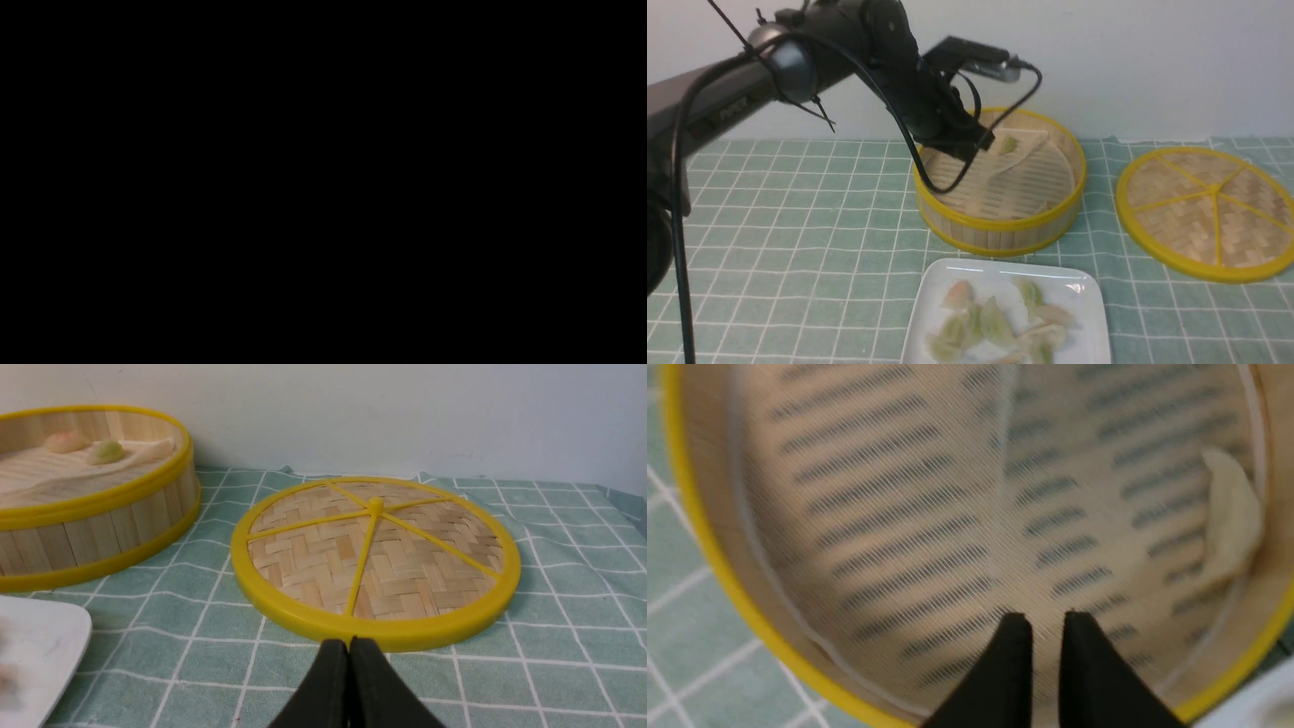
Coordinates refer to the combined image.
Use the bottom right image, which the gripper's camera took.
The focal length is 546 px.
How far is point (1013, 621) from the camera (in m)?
0.109
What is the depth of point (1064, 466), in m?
0.240
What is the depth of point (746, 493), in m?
0.226
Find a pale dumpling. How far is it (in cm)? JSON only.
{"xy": [1229, 517], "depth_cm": 24.7}
